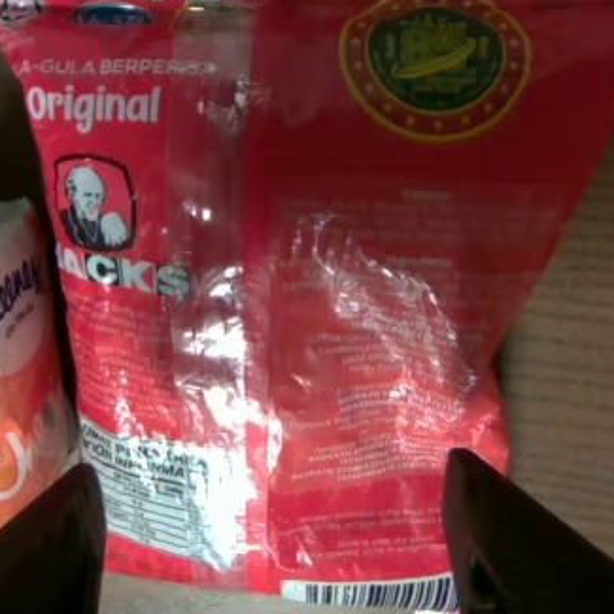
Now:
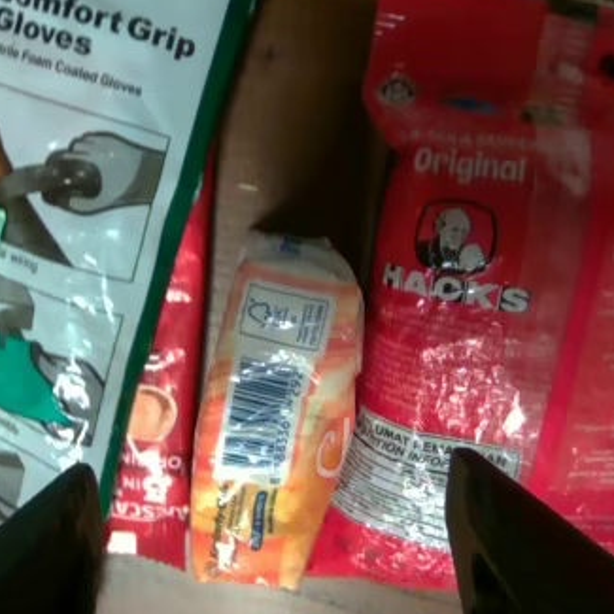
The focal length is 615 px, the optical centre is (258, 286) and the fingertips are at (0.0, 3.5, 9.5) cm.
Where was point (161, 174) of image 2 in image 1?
out of view
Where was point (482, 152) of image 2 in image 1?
[105, 85]
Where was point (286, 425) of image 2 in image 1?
out of view
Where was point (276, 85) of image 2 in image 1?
out of view
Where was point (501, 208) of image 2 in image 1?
[134, 162]
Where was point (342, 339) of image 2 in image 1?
out of view
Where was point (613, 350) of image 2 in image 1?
[317, 330]
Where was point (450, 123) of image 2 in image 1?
[67, 49]
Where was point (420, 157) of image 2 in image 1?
[33, 100]
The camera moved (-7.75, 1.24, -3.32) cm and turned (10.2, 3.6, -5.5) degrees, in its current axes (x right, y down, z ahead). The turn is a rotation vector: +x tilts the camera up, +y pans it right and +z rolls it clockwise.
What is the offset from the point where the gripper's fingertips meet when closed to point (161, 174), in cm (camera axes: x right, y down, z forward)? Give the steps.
Same point in image 1: out of view, so can't triangulate
Estimated depth ≈ 15.2 cm
Right of the camera = (x − centre x) × depth ÷ focal length = (161 − 258) × 15.2 ÷ 615 = -2.4 cm
Down from the camera = (y − centre y) × depth ÷ focal length = (174 − 286) × 15.2 ÷ 615 = -2.8 cm
From the fingertips = (right, down, depth) − fingertips = (-2.4, -2.8, 15.2) − (0.0, 3.5, 9.5) = (-2.4, -6.3, 5.7) cm
Between the fingers? no
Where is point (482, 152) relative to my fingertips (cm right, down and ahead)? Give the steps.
Same point in image 1: (105, 85)
Lens distortion: small
With the camera's turn undone = (105, 85) rotated by (-10.2, -3.6, 5.5) degrees = (85, 183)
Disparity in x = 85 − 482 = -397 px
Pixels from centre = 85 − 258 = -173 px
Depth = (focal length × move right − pixels from centre × move ahead) ÷ disparity = (615 × (-7.75) − (-173) × (-3.32)) ÷ (-397) = (-4766.25 − 574.36) ÷ (-397) = -5340.61 ÷ (-397) = 13.5 cm
Right of the camera = (x − centre x) × depth ÷ focal length = (482 − 258) × 13.5 ÷ 615 = 4.9 cm
Down from the camera = (y − centre y) × depth ÷ focal length = (152 − 286) × 13.5 ÷ 615 = -2.9 cm
From the fingertips = (right, down, depth) − fingertips = (4.9, -2.9, 13.5) − (0.0, 3.5, 9.5) = (4.9, -6.4, 4.0) cm
Between the fingers? no
